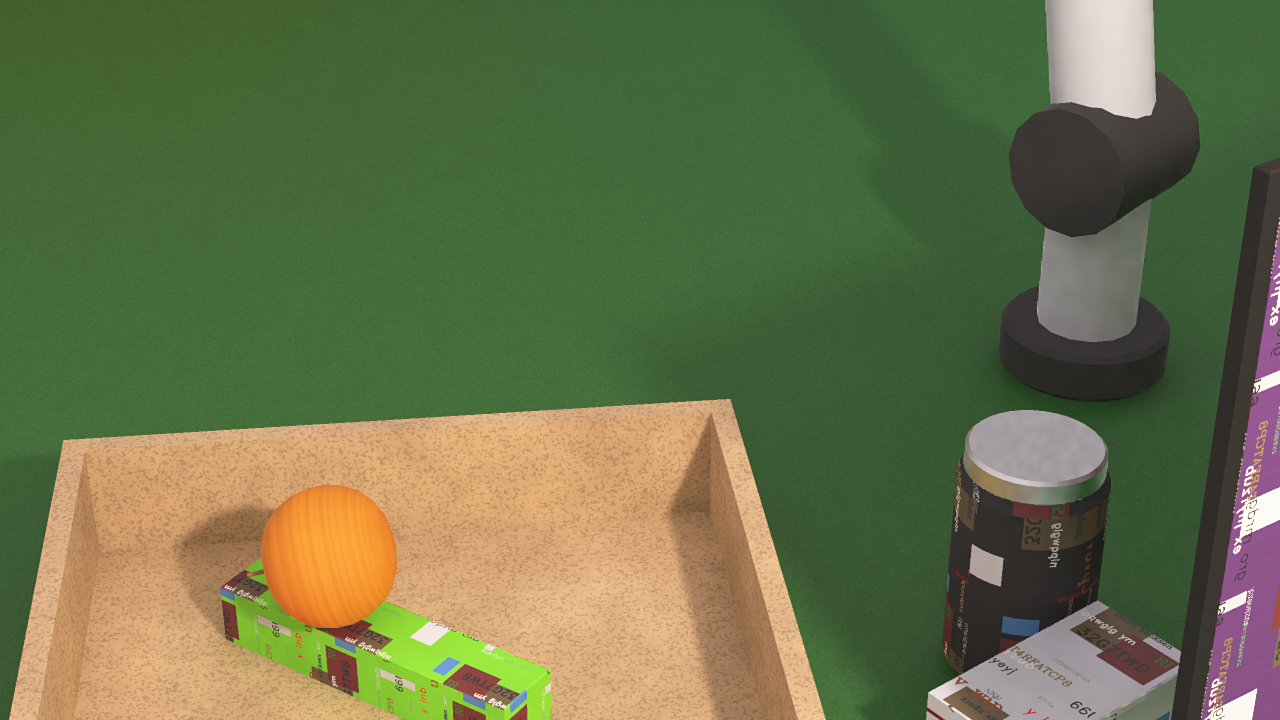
Straight-line distance, the box at x=390, y=659 to pixel x=151, y=568: 0.2 m.
Of pixel x=500, y=478 and the jar at x=1023, y=531, the one with the larger depth is pixel x=500, y=478.
In the depth comparison of pixel x=142, y=430 and the box at x=390, y=659, the closer one is the box at x=390, y=659.
Seen from the camera, pixel x=459, y=597 lies at a depth of 1.3 m.
Between pixel x=112, y=1 and pixel x=151, y=568, the object deeper in the scene is pixel x=112, y=1.
